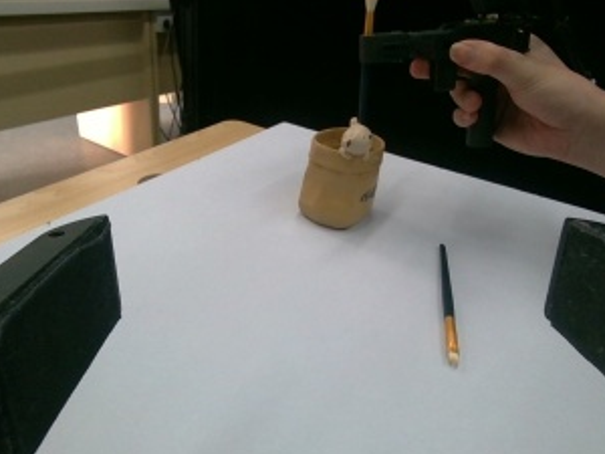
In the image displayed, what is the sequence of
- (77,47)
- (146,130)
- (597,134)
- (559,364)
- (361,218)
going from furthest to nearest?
(146,130) → (77,47) → (361,218) → (597,134) → (559,364)

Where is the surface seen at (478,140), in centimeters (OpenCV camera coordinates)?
(16.6, -8.2, 41.8)

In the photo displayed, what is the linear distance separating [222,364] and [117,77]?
69.41 inches

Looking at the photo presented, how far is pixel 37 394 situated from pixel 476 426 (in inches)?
10.31

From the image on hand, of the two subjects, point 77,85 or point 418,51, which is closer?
point 418,51

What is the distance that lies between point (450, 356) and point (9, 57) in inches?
63.50

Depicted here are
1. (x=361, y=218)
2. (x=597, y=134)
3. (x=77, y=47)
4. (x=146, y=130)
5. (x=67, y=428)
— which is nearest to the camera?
(x=67, y=428)

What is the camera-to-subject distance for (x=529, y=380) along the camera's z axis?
29.8 centimetres

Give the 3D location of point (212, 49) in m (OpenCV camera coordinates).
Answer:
(-0.306, -0.604, 1.471)

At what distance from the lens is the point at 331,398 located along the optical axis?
267mm

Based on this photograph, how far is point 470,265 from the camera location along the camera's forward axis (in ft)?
1.335

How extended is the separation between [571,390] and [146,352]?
0.280m

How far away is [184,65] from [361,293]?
1442 millimetres

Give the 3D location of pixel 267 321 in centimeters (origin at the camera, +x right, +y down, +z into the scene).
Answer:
(-2.6, 6.8, 31.6)

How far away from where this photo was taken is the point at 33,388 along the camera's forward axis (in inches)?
2.48

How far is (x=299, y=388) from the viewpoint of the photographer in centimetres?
27.0

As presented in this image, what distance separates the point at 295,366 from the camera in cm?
28.4

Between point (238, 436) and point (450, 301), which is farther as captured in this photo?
point (450, 301)

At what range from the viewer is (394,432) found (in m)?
0.252

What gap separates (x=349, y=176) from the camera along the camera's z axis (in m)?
0.405

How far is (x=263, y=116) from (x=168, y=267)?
3.808 ft

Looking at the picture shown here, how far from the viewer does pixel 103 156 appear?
210.2cm

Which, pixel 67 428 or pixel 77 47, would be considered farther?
pixel 77 47
